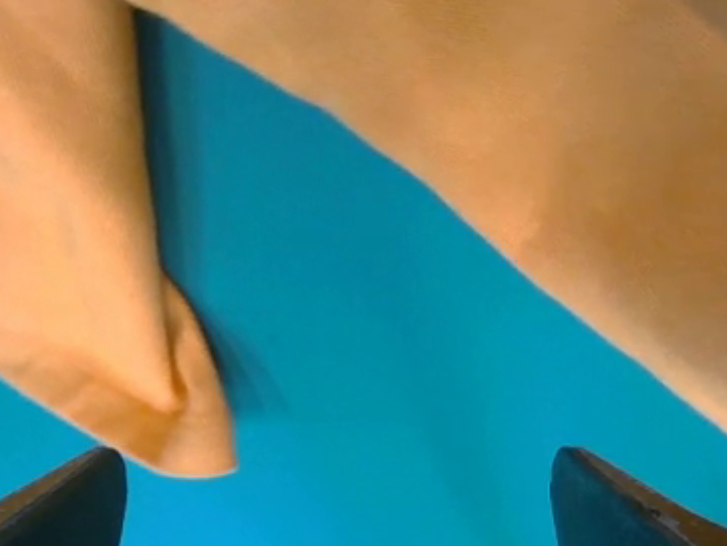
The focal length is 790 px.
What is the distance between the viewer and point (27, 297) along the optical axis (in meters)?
0.281

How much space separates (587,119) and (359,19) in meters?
0.054

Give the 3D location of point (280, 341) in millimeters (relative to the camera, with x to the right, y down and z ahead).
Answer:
(-29, 24, 275)

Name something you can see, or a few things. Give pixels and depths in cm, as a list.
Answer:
- cloth [558,129]: 18.0 cm

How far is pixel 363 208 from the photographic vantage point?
240mm

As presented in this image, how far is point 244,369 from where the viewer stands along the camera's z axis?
28.6cm

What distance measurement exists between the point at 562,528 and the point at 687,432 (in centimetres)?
13.1

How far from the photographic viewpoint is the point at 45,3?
0.199m

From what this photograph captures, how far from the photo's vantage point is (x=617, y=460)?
0.264 metres

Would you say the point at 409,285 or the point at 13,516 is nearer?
the point at 13,516

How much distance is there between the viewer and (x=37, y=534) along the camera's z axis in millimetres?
102

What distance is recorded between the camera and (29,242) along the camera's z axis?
268 millimetres

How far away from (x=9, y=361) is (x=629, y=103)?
0.239 meters

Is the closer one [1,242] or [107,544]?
[107,544]

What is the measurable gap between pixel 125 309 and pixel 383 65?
0.126 m

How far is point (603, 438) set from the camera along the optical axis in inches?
10.25

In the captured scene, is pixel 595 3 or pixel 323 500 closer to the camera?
pixel 595 3

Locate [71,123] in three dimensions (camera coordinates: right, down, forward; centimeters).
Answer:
(-7.9, -4.0, 21.6)
